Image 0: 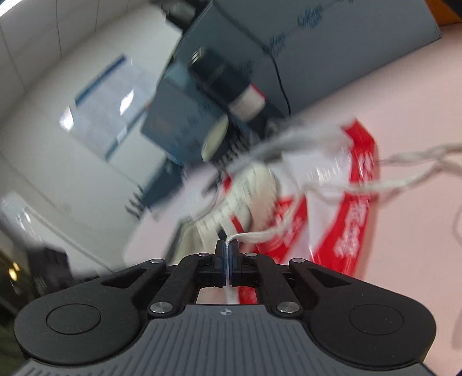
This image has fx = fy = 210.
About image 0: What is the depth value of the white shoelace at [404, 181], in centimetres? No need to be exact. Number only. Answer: 15
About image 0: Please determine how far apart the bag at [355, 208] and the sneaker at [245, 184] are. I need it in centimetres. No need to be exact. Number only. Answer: 15
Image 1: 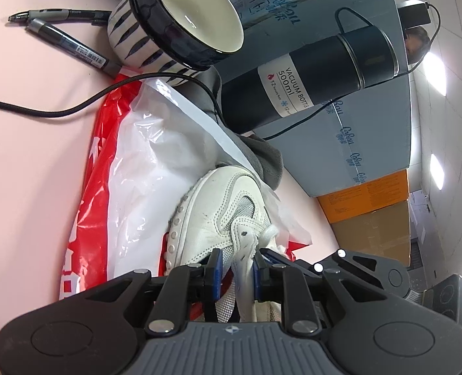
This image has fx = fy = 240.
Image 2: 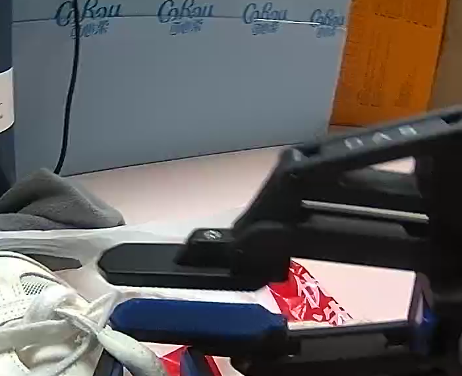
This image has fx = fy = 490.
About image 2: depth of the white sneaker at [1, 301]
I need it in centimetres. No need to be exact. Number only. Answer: 18
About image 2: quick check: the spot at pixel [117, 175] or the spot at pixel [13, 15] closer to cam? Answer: spot at pixel [13, 15]
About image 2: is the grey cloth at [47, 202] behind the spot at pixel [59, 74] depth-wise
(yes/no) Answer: No.
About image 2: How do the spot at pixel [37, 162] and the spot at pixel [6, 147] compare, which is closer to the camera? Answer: spot at pixel [6, 147]
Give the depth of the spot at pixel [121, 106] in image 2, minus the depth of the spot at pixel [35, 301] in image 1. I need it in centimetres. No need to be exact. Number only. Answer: 33
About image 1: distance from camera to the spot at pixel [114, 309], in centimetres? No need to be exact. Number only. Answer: 6
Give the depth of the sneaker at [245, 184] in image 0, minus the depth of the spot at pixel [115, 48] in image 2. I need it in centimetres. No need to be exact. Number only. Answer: -9
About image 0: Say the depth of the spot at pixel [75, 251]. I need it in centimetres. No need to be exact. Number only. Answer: 138
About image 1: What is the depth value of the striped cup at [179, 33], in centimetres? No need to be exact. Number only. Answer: 15
